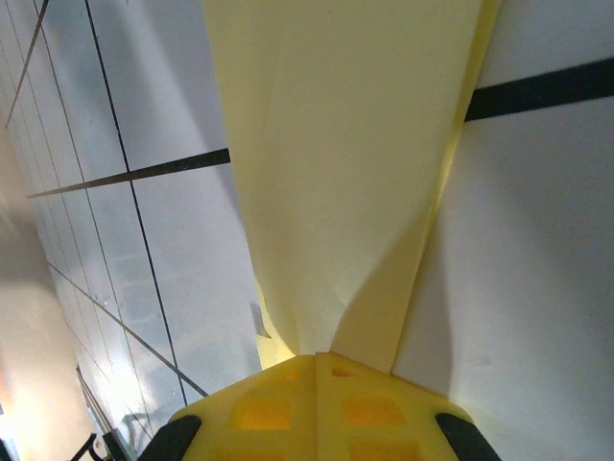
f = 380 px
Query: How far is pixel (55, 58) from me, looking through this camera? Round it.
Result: 22cm.
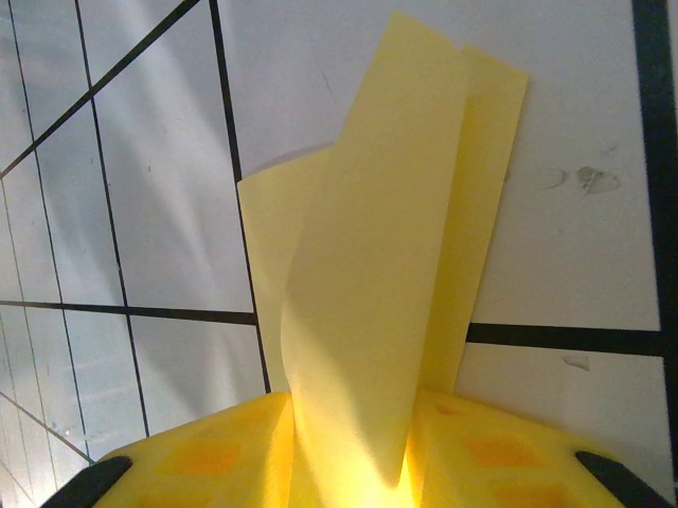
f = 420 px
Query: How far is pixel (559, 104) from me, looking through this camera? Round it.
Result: 7cm.
